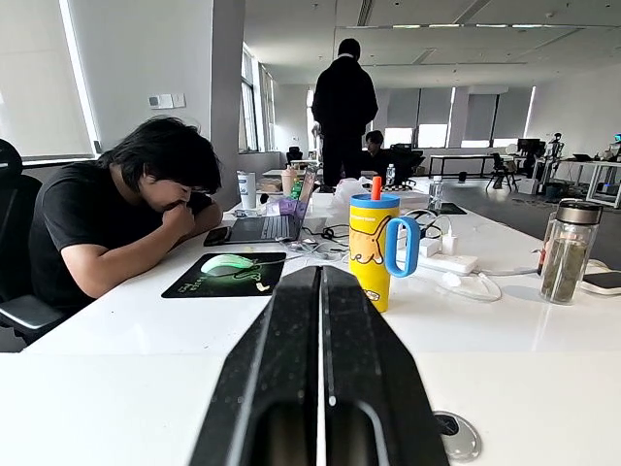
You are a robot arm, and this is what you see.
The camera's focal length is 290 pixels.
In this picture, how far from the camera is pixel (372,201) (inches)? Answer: 18.7
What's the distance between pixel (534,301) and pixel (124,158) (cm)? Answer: 100.4
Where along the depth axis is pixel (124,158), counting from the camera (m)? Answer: 0.768
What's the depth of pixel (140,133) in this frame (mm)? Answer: 779
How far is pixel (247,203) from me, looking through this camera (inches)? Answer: 59.1
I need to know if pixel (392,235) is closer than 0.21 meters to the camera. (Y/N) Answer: N
